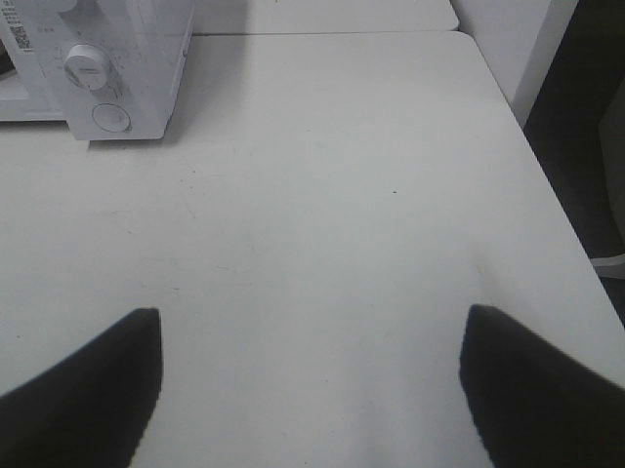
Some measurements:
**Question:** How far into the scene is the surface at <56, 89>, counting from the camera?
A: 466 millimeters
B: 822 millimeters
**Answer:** A

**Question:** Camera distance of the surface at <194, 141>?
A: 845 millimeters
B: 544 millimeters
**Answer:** B

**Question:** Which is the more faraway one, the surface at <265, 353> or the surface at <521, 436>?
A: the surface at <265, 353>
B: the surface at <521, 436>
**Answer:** A

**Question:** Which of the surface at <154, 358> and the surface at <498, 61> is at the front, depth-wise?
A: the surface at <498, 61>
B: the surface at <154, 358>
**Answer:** B

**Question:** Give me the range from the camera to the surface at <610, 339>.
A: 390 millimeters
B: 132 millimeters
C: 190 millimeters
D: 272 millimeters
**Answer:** A

